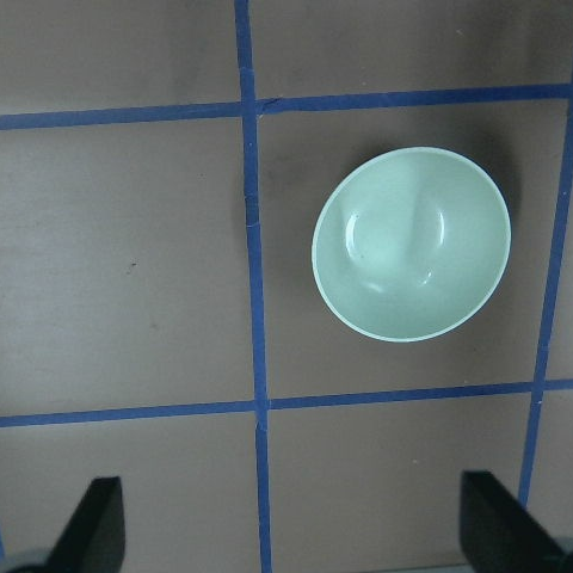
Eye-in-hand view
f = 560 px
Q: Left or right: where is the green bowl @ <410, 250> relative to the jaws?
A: From what I can see, right.
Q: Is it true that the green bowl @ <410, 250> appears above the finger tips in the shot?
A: Yes.
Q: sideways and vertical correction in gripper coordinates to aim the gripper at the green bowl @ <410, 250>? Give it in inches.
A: You'd move 4.4 in to the right and 2.2 in up.
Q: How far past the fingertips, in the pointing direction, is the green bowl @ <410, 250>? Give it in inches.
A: Roughly 10.6 in.
